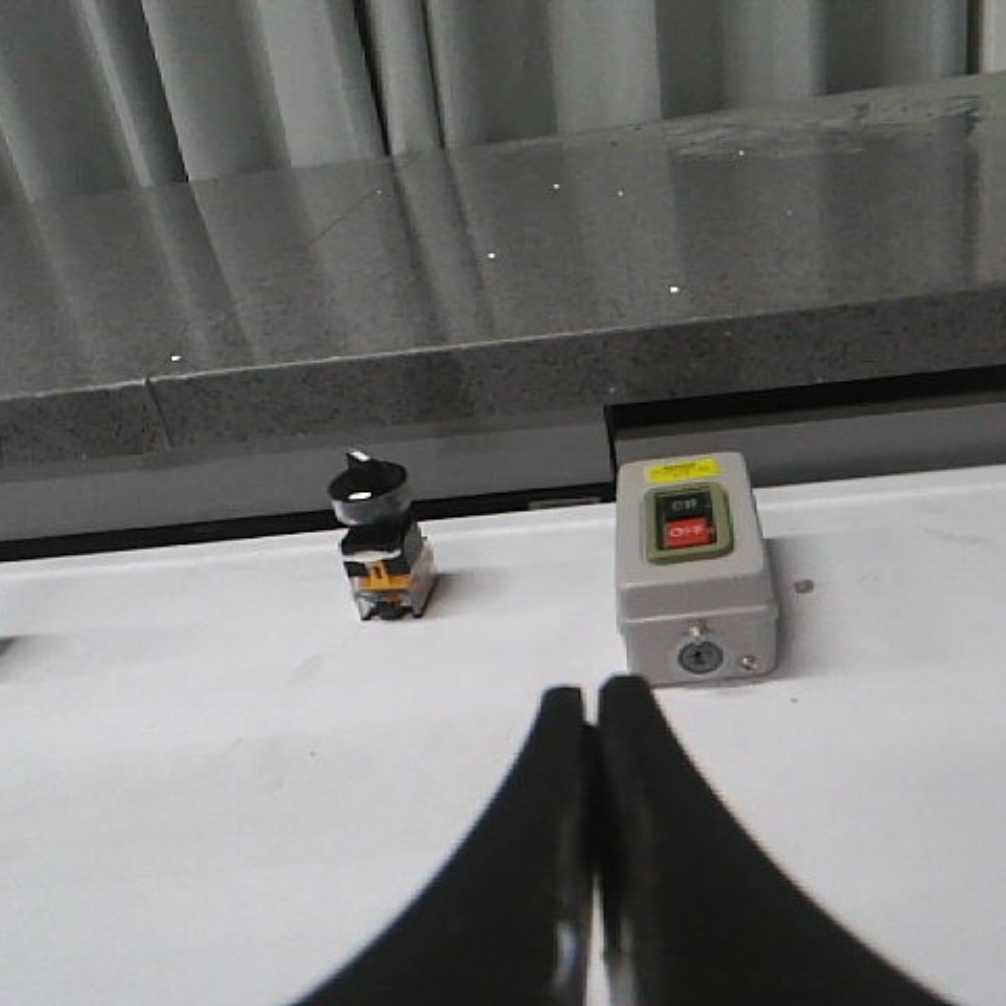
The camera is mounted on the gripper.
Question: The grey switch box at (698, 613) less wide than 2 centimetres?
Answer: nope

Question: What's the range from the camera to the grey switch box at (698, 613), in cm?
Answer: 37.5 centimetres

